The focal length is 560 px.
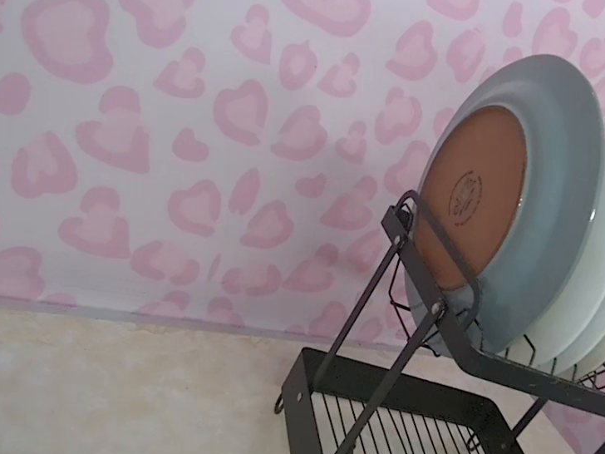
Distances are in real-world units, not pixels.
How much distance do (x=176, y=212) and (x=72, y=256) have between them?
10.9 centimetres

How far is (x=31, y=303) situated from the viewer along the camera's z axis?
0.607 meters

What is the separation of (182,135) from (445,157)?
27.2cm

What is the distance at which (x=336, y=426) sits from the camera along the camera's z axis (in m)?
0.594

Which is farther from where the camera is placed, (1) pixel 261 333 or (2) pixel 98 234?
(1) pixel 261 333

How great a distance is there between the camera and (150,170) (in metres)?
0.596

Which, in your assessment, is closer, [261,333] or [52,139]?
[52,139]

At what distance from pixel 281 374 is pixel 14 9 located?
1.348ft

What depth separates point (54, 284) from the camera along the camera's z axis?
61.9 cm

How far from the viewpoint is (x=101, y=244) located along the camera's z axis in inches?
24.21

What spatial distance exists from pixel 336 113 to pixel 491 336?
1.142ft

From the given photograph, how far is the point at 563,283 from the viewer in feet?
1.038

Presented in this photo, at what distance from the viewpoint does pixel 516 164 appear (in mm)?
364

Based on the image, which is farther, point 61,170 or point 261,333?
point 261,333

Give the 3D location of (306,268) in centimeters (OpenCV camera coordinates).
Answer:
(0.9, 5.1, 72.5)

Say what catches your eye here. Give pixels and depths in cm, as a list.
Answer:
- grey plate (539, 186): 33.9 cm

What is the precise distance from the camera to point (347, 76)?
24.40 inches

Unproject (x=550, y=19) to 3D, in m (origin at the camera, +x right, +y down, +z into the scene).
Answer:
(0.308, -0.239, 0.669)
